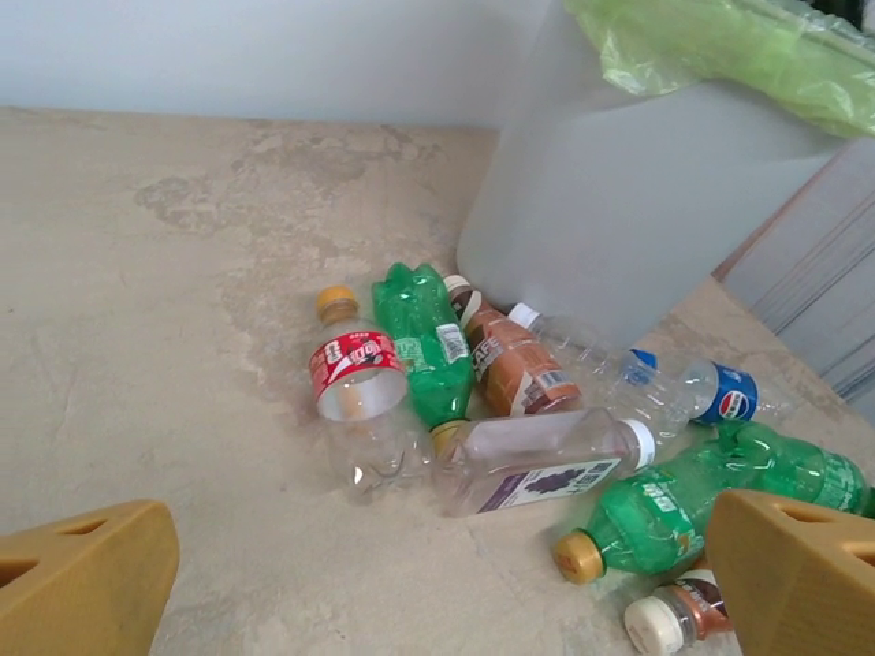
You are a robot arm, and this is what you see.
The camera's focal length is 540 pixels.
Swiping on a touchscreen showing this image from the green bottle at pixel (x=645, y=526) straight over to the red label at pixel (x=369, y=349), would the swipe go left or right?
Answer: left
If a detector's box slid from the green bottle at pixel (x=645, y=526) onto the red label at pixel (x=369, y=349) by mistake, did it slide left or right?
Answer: left
